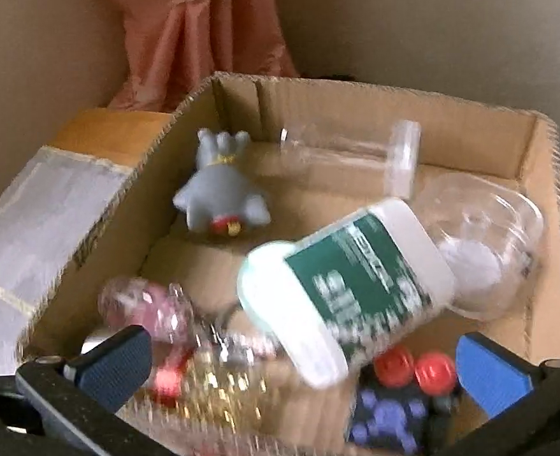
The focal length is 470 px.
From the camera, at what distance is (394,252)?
21.7cm

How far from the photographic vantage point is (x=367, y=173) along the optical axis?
0.35 meters

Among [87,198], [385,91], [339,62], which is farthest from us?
[339,62]

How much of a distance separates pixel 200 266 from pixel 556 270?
210 mm

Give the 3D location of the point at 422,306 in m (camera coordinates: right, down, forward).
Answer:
(0.067, 0.037, 0.216)

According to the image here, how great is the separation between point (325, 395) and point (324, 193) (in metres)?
0.15

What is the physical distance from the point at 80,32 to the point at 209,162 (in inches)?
19.11

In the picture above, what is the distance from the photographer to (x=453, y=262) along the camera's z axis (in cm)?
25.2

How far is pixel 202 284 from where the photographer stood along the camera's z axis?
289mm

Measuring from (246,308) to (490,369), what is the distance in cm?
16.7

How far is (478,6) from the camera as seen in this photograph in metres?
0.69

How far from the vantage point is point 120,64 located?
2.403 ft

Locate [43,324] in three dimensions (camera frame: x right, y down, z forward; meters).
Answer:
(-0.120, 0.049, 0.215)

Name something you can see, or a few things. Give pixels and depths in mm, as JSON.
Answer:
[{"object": "green label", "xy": [355, 283], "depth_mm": 211}, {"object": "open brown cardboard box", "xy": [555, 245], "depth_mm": 224}]

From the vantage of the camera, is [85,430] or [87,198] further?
[87,198]

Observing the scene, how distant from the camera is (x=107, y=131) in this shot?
0.43 m

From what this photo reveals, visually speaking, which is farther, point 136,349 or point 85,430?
point 136,349

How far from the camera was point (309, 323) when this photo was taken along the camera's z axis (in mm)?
204
